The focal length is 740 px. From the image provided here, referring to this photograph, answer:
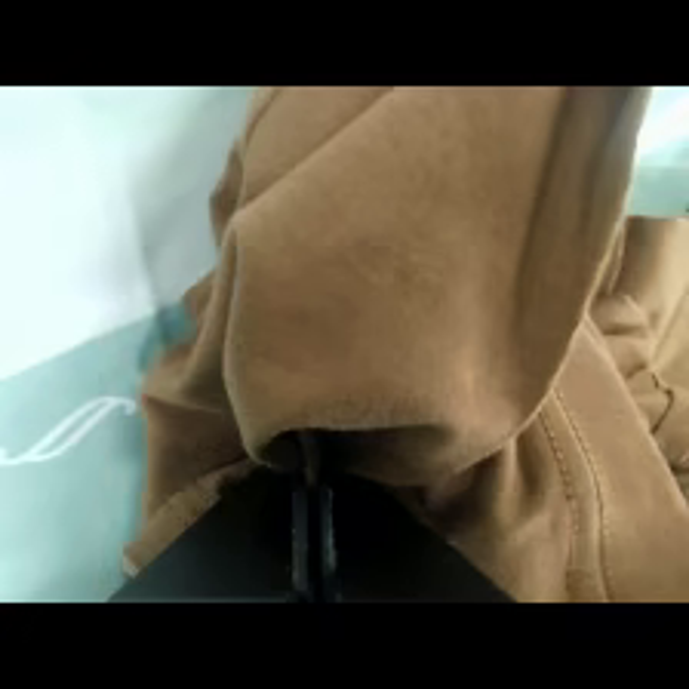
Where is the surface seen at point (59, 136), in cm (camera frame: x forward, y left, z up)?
(13.9, 4.9, 4.1)

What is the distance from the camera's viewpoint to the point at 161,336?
172mm

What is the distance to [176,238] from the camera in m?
0.164

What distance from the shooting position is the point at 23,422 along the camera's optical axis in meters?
0.156

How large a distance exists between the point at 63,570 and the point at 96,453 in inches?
1.23

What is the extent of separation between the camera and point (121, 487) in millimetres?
180

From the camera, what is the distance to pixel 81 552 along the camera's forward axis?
0.589ft

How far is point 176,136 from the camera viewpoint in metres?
0.155

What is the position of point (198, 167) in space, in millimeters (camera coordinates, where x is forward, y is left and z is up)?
(161, 27, 41)

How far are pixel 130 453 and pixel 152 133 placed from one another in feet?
0.247

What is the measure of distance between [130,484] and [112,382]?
2.9 centimetres

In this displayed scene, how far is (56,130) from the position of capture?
0.138 m

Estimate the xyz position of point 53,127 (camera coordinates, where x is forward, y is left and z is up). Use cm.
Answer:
(13.8, 5.0, 4.3)

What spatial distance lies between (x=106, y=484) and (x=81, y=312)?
0.045 meters

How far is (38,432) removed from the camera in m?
0.159

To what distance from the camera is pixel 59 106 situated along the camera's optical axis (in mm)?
137

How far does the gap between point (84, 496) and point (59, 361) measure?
37mm

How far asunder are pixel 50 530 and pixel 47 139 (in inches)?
3.48
